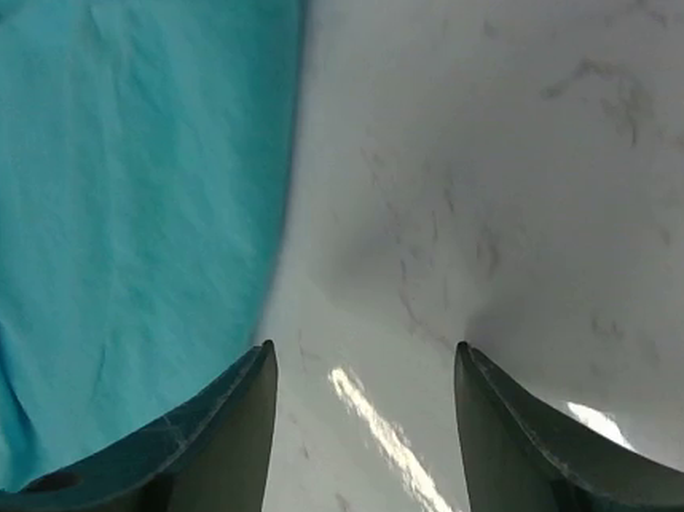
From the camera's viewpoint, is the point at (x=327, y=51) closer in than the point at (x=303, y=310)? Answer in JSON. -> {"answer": true}
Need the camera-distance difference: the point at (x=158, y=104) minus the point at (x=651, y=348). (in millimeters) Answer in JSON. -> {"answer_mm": 35}
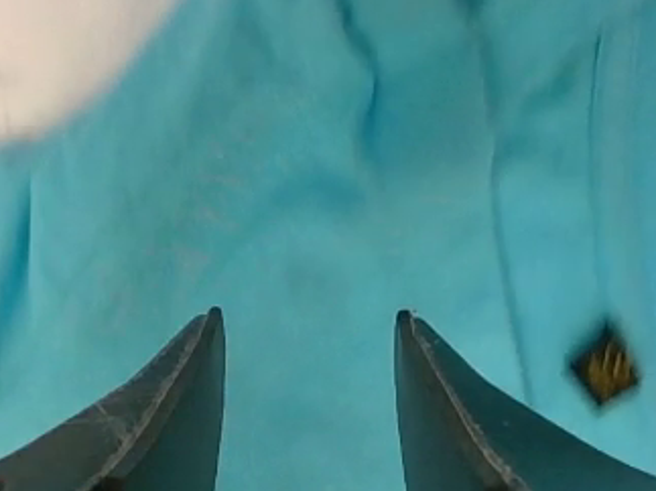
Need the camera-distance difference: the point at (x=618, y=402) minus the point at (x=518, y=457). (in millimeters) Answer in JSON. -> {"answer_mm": 128}
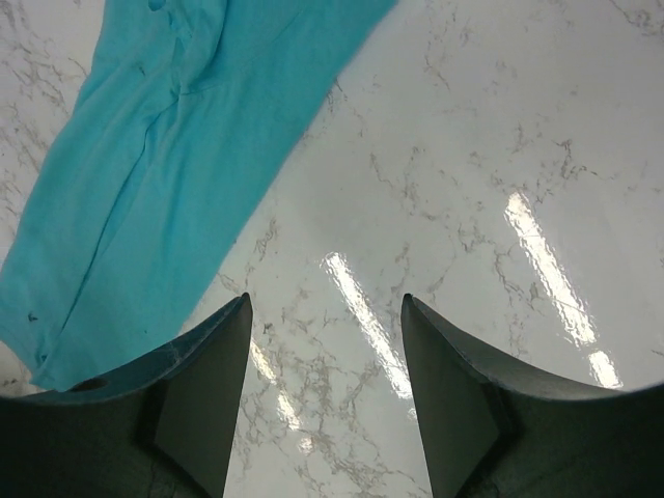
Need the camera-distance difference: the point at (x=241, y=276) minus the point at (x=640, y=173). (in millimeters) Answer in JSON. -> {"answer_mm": 114}
